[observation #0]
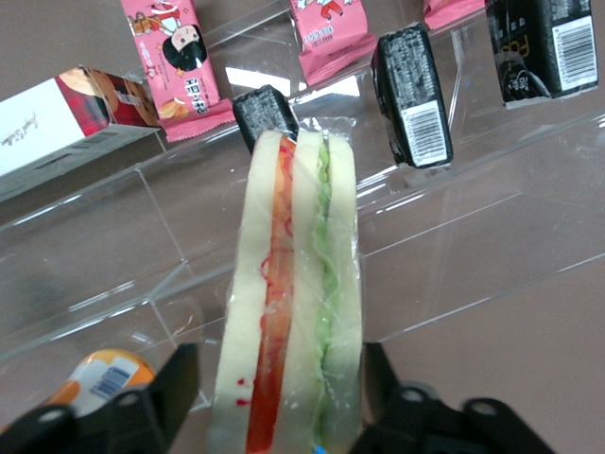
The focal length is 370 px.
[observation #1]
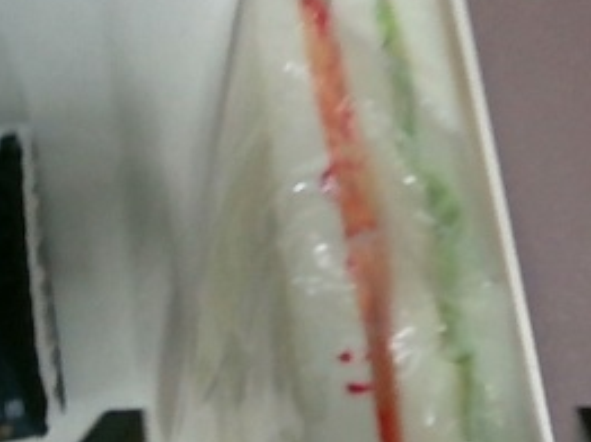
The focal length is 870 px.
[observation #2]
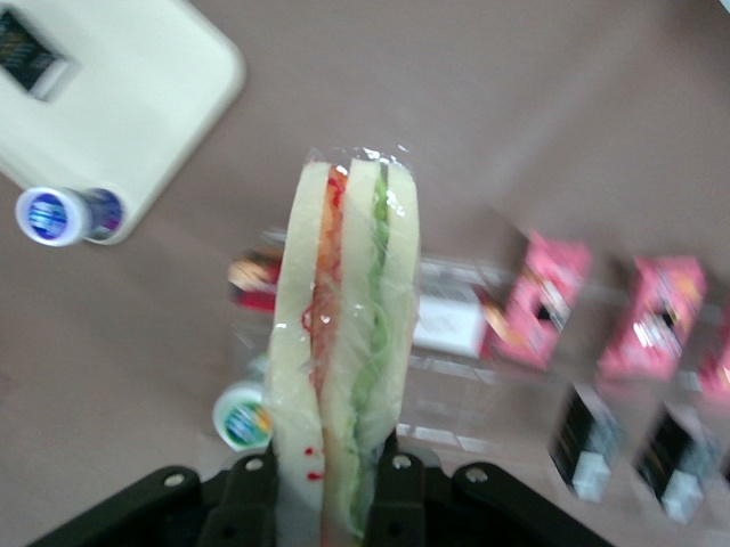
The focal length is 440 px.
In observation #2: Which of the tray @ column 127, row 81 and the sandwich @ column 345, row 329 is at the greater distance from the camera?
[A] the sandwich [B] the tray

[B] the tray

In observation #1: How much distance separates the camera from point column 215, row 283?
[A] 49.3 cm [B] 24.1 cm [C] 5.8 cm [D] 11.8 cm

[B] 24.1 cm

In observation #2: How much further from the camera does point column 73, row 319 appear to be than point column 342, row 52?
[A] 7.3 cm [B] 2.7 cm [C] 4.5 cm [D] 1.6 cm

[A] 7.3 cm

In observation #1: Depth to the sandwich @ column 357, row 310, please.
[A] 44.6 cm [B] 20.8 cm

[B] 20.8 cm

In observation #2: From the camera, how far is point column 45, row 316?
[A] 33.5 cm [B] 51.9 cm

[B] 51.9 cm

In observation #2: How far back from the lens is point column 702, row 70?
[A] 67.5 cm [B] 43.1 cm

[B] 43.1 cm

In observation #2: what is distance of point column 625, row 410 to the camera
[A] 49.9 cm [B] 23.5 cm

[A] 49.9 cm

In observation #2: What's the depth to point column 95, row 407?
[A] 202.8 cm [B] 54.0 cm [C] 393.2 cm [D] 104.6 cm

[B] 54.0 cm

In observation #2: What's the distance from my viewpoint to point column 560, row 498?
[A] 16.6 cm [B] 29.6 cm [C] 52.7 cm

[C] 52.7 cm

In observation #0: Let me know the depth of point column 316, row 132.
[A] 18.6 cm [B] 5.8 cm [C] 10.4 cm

[A] 18.6 cm

